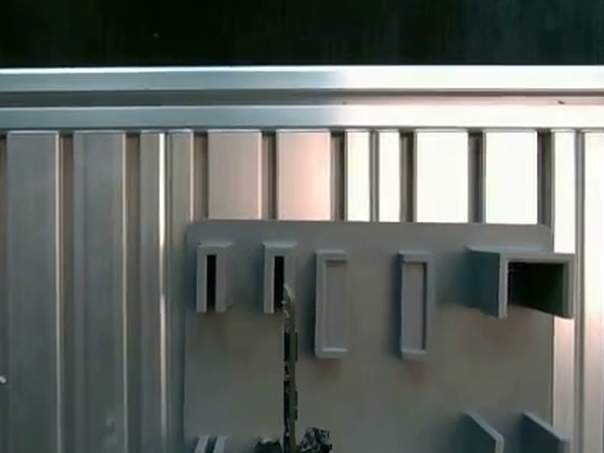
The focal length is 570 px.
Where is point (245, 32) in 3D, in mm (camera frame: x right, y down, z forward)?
(-110, -378, 1095)

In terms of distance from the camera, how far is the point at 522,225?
33.2 cm

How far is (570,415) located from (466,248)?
11.5 cm

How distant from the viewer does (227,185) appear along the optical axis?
12.76 inches

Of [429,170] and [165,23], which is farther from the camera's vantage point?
[165,23]

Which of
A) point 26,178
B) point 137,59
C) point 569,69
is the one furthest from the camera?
point 137,59

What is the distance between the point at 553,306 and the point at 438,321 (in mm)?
59

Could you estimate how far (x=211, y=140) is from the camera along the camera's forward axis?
32.3cm

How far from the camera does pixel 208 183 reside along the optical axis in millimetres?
323

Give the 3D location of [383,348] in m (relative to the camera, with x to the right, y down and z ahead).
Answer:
(0.046, 0.069, 0.325)

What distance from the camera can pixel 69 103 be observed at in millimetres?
319

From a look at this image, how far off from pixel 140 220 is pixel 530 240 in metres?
0.223

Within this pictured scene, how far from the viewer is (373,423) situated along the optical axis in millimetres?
325

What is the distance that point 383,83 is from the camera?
33.0 centimetres

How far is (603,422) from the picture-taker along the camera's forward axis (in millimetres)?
340

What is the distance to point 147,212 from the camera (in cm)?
32.1

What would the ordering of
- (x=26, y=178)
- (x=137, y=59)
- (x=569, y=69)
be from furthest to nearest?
(x=137, y=59) → (x=569, y=69) → (x=26, y=178)

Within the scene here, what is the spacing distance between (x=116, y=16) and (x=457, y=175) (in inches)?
37.30

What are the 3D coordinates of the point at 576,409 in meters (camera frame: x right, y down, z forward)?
(0.158, 0.106, 0.339)

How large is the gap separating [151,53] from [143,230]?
0.855 metres

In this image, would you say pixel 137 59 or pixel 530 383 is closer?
pixel 530 383

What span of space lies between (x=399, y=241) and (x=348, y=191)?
1.59 inches

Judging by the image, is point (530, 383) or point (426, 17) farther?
point (426, 17)
